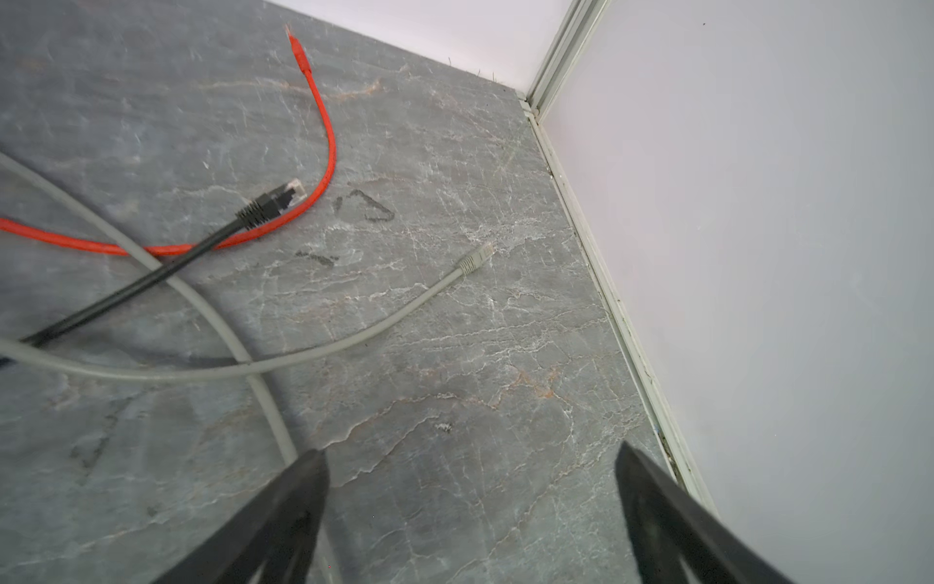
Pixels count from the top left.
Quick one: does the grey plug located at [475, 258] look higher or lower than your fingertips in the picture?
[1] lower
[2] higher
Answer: 2
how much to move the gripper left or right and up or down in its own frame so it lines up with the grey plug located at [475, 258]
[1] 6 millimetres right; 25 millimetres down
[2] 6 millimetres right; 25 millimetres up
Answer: 1
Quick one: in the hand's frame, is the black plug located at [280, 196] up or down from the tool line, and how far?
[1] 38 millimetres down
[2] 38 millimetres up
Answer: 2
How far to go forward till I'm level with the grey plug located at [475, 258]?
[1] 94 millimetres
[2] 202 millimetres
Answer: 2
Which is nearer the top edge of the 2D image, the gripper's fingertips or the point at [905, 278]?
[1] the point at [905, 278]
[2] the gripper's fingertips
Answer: 1
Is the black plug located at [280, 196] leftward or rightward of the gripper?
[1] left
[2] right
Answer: 1
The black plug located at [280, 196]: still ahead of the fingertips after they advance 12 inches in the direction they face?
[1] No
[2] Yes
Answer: 1
